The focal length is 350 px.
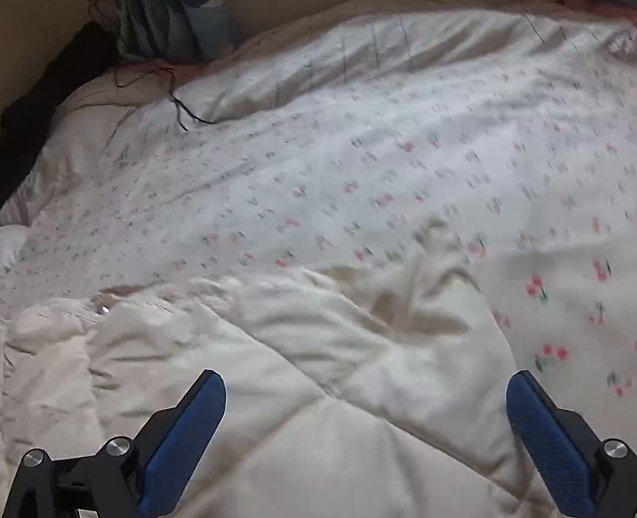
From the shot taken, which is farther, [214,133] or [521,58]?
[214,133]

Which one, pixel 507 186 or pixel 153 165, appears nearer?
pixel 507 186

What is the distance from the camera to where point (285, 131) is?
41.8 cm

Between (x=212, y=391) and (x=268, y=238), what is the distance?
0.18 metres

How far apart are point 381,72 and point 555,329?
1.452ft

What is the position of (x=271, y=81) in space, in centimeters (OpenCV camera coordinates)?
(-8.2, -28.2, 50.6)

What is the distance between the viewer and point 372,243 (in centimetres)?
23.6

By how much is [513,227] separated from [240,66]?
653mm

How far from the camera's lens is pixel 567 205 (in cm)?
19.7

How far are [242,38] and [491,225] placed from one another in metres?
0.86

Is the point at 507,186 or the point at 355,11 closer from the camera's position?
the point at 507,186

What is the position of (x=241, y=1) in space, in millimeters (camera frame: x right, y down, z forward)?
(-223, -659, 706)

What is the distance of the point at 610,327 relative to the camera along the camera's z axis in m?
0.13

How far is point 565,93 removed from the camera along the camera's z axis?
29.9 centimetres

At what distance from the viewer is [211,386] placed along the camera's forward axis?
11.4 cm

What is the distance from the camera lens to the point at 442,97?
14.19 inches

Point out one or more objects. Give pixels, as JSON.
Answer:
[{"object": "thin cable", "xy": [179, 105]}]

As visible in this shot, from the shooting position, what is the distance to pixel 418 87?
406 mm
